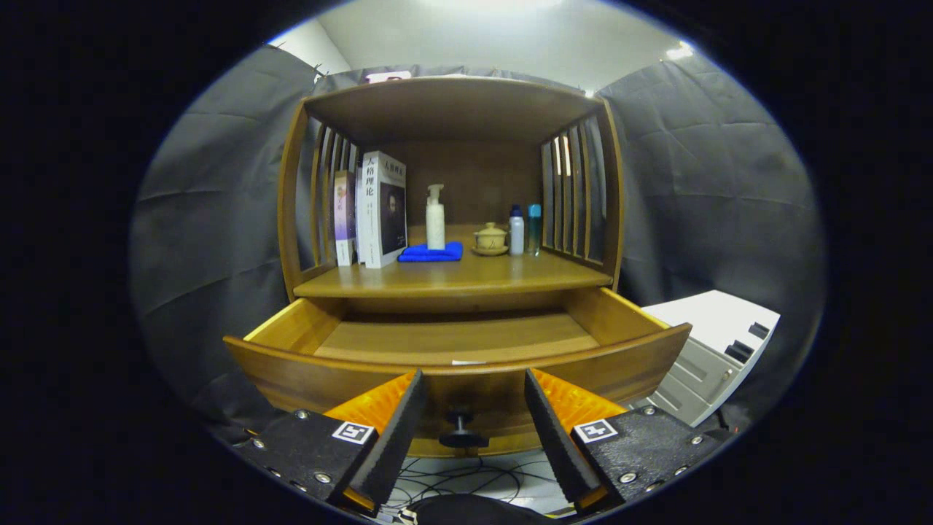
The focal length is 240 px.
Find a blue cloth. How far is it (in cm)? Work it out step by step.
Pixel: (416, 254)
Opposite edges: (402, 252), (462, 251)
Size in the image = sqrt((462 - 402)^2 + (252 - 251)^2) = 60 px
Real size ≈ 13.2 cm
Distance = focal length * real size / size in the image = 240 * 13.2 / 60 = 52.8 cm
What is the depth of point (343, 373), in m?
0.156
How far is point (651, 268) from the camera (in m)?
0.942
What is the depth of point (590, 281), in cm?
35.5
